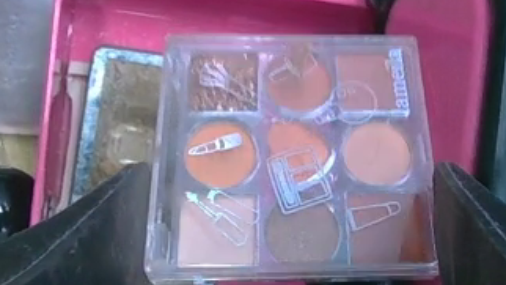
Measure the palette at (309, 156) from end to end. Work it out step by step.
Actual size ≈ 6.6 cm
Endpoints: (156, 160), (430, 153)
Size in the image = √((430 - 156)² + (160 - 153)²) = 274 px
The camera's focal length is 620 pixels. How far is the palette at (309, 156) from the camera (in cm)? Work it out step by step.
Distance = focal length × actual size / size in the image = 620 × 6.6 / 274 = 14.9 cm
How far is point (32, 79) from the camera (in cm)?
26.8
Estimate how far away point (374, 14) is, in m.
0.217
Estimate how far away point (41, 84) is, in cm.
26.9
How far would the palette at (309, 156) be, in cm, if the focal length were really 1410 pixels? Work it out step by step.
Distance = focal length × actual size / size in the image = 1410 × 6.6 / 274 = 34.0 cm
